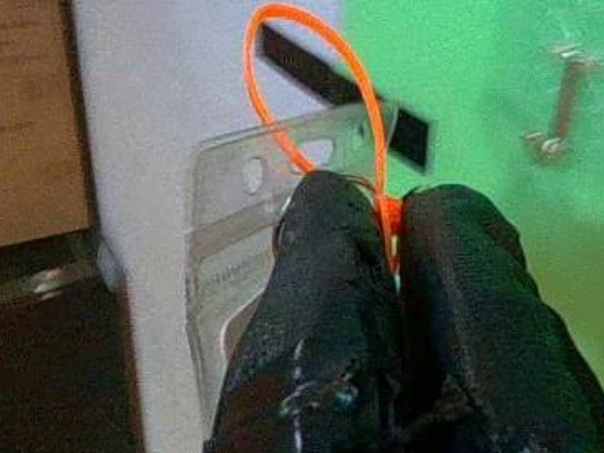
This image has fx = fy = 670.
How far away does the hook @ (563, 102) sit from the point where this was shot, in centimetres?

Depth: 13.9 cm.

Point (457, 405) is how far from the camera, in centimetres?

Looks like 6.2 cm.

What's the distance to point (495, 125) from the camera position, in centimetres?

Estimated at 15.9 cm.

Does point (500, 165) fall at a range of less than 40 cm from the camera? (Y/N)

Y

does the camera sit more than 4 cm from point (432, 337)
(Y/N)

Y

